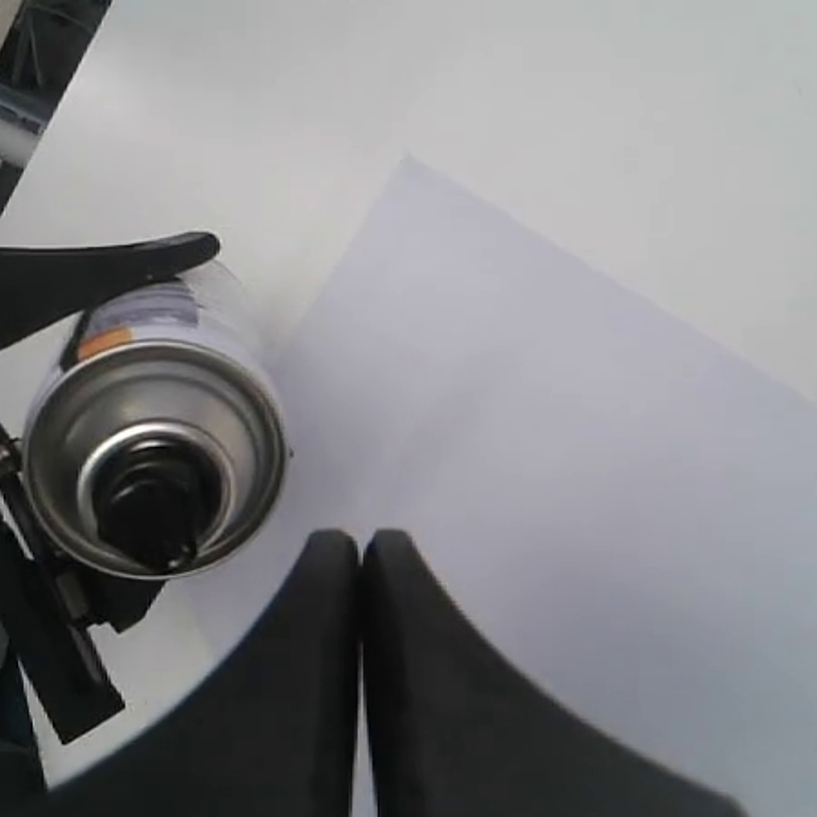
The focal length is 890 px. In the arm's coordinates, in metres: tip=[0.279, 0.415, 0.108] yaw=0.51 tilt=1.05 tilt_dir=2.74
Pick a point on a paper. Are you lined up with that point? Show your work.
Paper: at (685, 545)
Going straight down, the gripper lands at: (760, 706)
Offset right in the picture ≈ -0.012 m
Offset up in the picture ≈ 0.039 m
Picture right, in the arm's axes = (cos(yaw), sin(yaw)) = (cos(0.51), sin(0.51)) = (0.873, 0.488)
Picture up, in the arm's axes = (-sin(yaw), cos(yaw)) = (-0.488, 0.873)
Move = offset right · picture right + offset up · picture up = -0.012 · (0.873, 0.488) + 0.039 · (-0.488, 0.873) = (-0.030, 0.028) m
Target = tip + move = (0.279, 0.415) + (-0.030, 0.028) = (0.249, 0.443) m
Length of the move = √((-0.030)² + 0.028²) = 0.041 m
Lined up (within 0.02 m)? 0.041 ≥ 0.02, so no
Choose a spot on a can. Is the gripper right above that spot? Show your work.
Can: at (153, 440)
Going straight down, the gripper lands at: (760, 706)
Offset right in the picture ≈ -0.061 m
Offset up in the picture ≈ 0.045 m
Picture right, in the arm's axes = (cos(yaw), sin(yaw)) = (cos(0.51), sin(0.51)) = (0.873, 0.488)
Picture up, in the arm's axes = (-sin(yaw), cos(yaw)) = (-0.488, 0.873)
Move = offset right · picture right + offset up · picture up = -0.061 · (0.873, 0.488) + 0.045 · (-0.488, 0.873) = (-0.075, 0.010) m
Target = tip + move = (0.279, 0.415) + (-0.075, 0.010) = (0.204, 0.425) m
Length of the move = √((-0.075)² + 0.010²) = 0.076 m
Lined up (within 0.02 m)? 0.076 ≥ 0.02, so no
